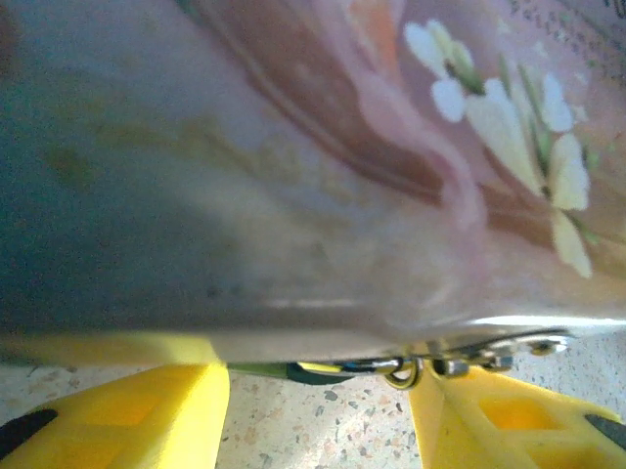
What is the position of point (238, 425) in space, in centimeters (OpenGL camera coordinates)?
(-2.0, -5.2, -10.3)

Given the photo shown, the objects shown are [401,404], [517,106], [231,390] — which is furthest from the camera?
[401,404]

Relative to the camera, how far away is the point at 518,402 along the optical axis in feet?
0.225

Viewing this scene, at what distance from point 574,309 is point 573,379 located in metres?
0.195

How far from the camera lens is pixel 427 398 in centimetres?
8.0

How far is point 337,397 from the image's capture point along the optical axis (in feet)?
0.397

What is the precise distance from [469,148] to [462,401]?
4.7 centimetres

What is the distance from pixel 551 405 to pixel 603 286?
0.028 meters

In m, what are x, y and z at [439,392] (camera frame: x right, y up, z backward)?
(0.024, -0.031, -0.073)

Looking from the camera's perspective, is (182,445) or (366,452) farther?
(366,452)

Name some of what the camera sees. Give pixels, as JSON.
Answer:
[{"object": "tiny padlock", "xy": [400, 371]}]

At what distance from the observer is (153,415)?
0.063m

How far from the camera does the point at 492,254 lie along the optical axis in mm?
40

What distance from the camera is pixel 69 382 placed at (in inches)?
3.37

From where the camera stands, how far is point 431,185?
0.038 meters

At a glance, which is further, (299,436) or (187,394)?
(299,436)

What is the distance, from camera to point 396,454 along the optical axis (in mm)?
128
